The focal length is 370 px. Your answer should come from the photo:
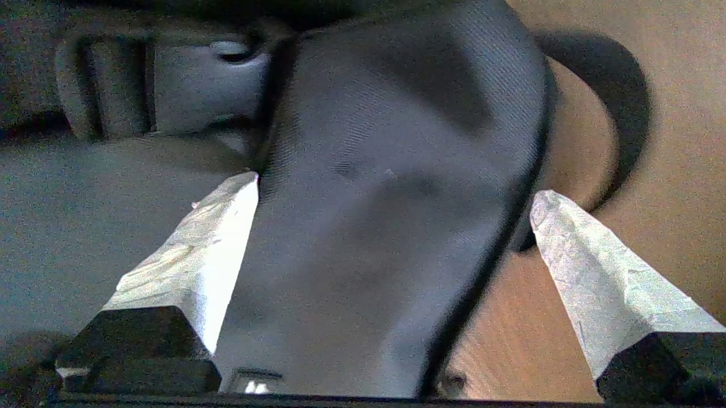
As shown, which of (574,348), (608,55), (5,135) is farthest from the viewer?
(574,348)

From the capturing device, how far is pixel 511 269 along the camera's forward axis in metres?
0.24

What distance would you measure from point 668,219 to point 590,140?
0.326 ft

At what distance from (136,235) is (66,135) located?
0.05 meters

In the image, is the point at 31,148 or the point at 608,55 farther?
the point at 608,55

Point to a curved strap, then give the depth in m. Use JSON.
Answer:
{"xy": [617, 113], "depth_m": 0.210}

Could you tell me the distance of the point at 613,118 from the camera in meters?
0.21

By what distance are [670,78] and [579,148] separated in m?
0.06

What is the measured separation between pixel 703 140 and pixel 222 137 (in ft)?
0.94

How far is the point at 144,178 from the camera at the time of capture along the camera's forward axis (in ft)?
0.50

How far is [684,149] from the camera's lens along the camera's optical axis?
0.23 metres

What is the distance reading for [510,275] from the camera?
24.1 centimetres

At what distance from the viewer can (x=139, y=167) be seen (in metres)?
0.15

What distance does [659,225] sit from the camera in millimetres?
252

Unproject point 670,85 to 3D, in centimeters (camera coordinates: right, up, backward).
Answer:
(17.6, 7.1, -20.9)

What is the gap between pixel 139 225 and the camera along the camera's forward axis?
0.527ft

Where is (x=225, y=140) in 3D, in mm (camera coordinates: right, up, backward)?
(-56, 28, -147)

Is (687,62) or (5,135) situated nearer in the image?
(5,135)
